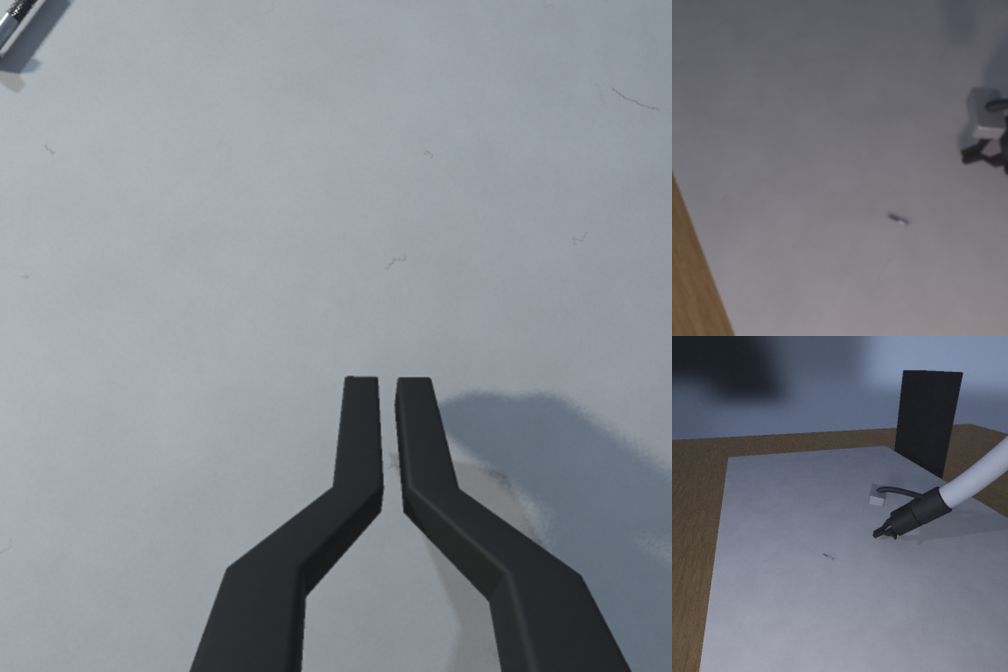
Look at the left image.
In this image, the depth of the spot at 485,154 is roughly 15 centimetres.
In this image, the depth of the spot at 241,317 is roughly 13 centimetres.
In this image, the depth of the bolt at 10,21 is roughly 13 centimetres.
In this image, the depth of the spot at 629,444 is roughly 14 centimetres.
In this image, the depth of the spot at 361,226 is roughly 14 centimetres.
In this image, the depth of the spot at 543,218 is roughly 14 centimetres.
